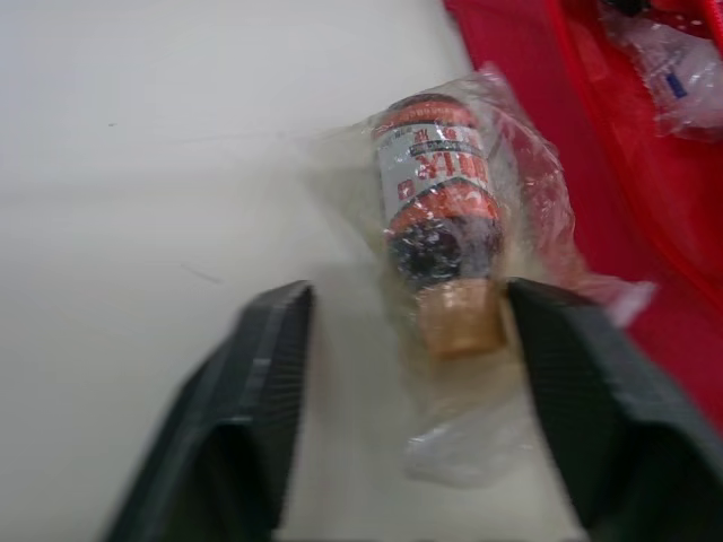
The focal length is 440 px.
(1) So how far away from us is the bagged bottle at <435, 208> in this picture (cm)? Leave out the unit.
Solution: 10.2
(2) If you measured straight from the bagged bottle at <435, 208> to pixel <339, 254> with a ruler, what would you get (cm)? Leave out the unit.
Solution: 3.1
(3) Where along the depth axis is pixel <398, 181>, counting from the camera (cm)? Leave out the unit.
Solution: 10.8
(4) camera to pixel <487, 260> distance pls
[cm] Leave out the unit.
Solution: 10.3
